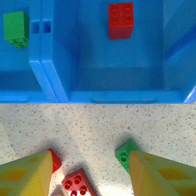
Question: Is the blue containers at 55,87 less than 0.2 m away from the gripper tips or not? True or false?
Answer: true

